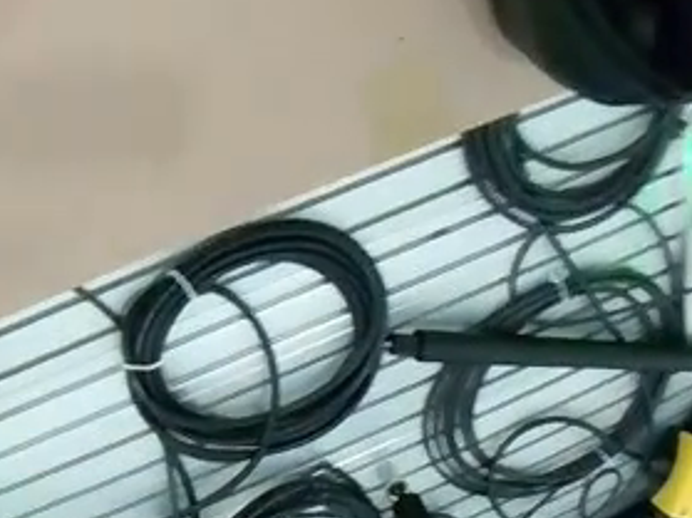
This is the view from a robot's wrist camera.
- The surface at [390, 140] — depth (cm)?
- ~38.1 cm
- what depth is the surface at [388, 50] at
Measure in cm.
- ~35.9 cm
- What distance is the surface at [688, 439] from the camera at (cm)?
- ~75.7 cm
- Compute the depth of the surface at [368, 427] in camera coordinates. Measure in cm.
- ~66.5 cm
